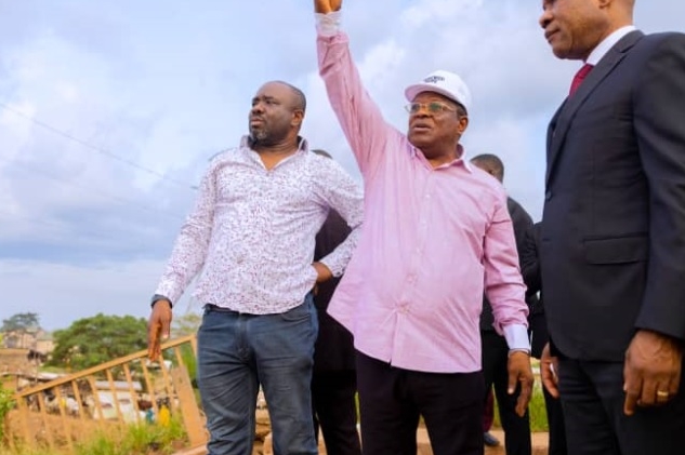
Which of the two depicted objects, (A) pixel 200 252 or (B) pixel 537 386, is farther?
(B) pixel 537 386

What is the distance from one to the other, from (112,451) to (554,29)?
574 cm

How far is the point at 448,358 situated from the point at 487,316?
1497 millimetres

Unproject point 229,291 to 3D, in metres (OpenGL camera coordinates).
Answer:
(-0.50, -0.28, -3.17)

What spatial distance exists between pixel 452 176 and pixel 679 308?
4.45 feet

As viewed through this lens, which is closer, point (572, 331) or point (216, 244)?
point (572, 331)

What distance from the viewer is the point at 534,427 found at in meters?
6.52

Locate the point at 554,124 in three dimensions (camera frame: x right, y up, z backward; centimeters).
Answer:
(65, 32, -219)

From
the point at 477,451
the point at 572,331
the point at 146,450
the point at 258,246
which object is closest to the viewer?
the point at 572,331

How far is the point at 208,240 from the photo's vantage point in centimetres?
356

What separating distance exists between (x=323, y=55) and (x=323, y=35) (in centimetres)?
8

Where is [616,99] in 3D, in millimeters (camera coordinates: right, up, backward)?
(732, 342, -1893)

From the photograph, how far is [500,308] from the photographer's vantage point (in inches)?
116

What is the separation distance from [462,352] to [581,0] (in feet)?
4.24

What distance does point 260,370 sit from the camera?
3173 millimetres

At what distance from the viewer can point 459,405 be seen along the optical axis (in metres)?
2.62

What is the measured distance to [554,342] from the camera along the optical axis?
2009 mm

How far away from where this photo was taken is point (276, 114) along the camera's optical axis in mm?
3480

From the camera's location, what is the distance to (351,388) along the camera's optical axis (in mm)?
3749

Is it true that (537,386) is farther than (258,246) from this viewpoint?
Yes

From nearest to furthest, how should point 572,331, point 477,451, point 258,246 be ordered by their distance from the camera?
point 572,331 < point 477,451 < point 258,246

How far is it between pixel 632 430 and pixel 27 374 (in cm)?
2662

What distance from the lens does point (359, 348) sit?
274cm
